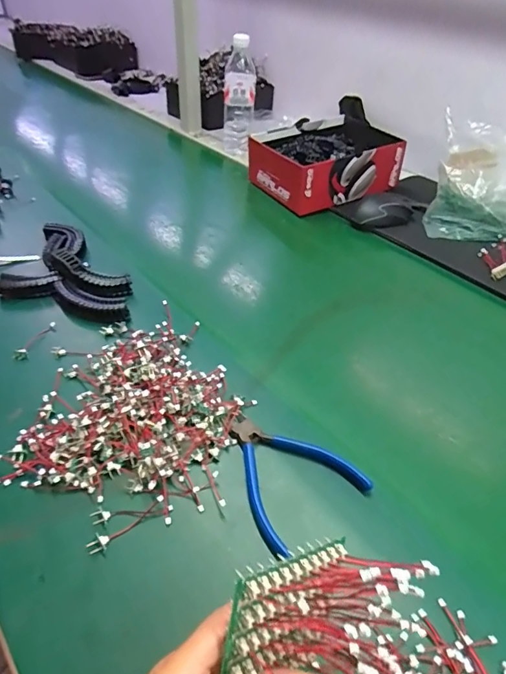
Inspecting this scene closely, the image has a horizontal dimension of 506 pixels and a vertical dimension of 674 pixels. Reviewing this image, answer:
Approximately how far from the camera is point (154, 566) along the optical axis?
0.354 metres

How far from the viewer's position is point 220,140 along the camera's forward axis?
41.68 inches

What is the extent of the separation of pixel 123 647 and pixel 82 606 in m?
0.042

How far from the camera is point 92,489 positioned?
1.280 ft

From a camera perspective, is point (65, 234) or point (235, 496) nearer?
point (235, 496)

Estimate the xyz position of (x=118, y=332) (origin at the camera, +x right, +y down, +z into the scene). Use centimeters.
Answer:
(-16.1, -0.6, 54.1)

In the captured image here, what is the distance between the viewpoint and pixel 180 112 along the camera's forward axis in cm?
119.1

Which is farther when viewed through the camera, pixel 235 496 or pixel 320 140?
pixel 320 140

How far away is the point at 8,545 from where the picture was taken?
359mm

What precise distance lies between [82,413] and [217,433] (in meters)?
0.128

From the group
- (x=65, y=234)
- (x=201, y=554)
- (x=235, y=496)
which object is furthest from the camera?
(x=65, y=234)

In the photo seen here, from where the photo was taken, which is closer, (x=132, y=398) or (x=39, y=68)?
(x=132, y=398)

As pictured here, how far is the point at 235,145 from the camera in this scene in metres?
1.052

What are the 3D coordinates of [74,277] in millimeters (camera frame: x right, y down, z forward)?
(-232, -77, 586)

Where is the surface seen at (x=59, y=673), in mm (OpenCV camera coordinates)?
(-129, 224, 301)

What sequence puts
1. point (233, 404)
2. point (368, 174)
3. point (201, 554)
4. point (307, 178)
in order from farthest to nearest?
point (368, 174) > point (307, 178) > point (233, 404) > point (201, 554)

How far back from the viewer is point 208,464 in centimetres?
41.7

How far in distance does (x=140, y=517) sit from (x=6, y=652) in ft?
0.395

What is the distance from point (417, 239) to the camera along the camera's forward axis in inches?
30.81

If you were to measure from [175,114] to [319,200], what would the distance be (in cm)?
65.1

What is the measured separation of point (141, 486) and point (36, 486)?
91 millimetres

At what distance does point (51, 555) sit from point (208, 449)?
150mm

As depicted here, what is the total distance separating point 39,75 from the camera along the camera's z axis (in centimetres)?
161.1
